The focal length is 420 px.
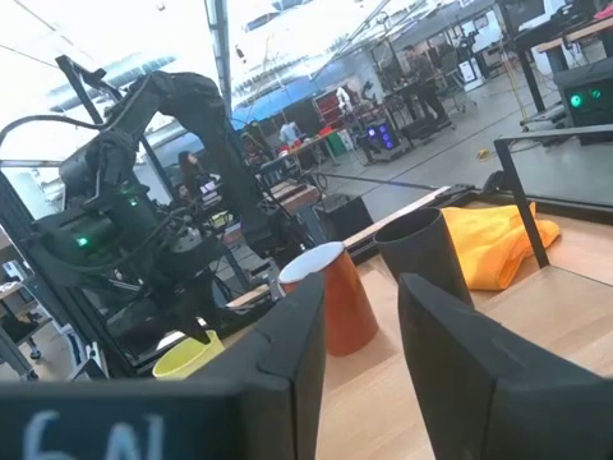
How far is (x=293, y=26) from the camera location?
13.664 feet

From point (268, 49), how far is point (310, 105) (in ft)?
2.308

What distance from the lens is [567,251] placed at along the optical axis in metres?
0.482

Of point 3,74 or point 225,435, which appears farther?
point 3,74

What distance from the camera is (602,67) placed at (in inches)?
108.40

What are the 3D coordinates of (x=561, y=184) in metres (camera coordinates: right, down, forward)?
(1.678, -0.299, 2.624)

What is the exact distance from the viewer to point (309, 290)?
0.093 metres

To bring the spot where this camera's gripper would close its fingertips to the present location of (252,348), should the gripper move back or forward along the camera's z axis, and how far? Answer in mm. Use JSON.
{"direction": "back", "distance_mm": 42}

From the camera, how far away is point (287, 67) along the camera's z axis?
4.245 metres

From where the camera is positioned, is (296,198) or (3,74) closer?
(296,198)

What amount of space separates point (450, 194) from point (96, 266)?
0.607 metres

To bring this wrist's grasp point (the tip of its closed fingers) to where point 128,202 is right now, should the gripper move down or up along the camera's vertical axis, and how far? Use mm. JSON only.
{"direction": "up", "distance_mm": 51}

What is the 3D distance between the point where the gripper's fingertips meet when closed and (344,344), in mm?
420

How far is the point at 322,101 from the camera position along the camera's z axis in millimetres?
4283

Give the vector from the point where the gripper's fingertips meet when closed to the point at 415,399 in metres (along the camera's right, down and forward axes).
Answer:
(0.070, 0.114, 0.209)

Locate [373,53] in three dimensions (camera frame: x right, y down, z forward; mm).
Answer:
(687, -1799, 4157)

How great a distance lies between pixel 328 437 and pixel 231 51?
4.467m

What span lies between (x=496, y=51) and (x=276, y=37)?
86.15 inches

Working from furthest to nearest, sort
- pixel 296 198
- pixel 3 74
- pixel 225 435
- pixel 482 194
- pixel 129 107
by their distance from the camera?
pixel 3 74 → pixel 296 198 → pixel 482 194 → pixel 129 107 → pixel 225 435

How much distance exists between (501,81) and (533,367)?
181.01 inches

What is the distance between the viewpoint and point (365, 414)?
33.0 centimetres

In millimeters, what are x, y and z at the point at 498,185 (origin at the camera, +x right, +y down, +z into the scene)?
(329, -76, 689)

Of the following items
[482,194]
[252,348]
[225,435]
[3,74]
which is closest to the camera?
[225,435]

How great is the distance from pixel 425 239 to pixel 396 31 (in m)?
4.262

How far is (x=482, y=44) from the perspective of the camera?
3.963 meters

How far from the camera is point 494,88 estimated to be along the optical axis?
13.087ft
